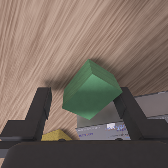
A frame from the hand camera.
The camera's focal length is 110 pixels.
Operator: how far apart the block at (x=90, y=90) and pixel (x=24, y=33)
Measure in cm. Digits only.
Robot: 8
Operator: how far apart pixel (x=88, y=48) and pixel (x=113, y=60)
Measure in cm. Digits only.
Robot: 3
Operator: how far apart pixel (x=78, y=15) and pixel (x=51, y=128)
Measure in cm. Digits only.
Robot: 17
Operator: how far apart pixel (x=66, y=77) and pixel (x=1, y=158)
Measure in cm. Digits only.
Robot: 27
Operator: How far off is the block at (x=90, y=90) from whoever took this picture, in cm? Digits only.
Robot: 10
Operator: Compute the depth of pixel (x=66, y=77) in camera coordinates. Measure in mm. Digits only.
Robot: 127
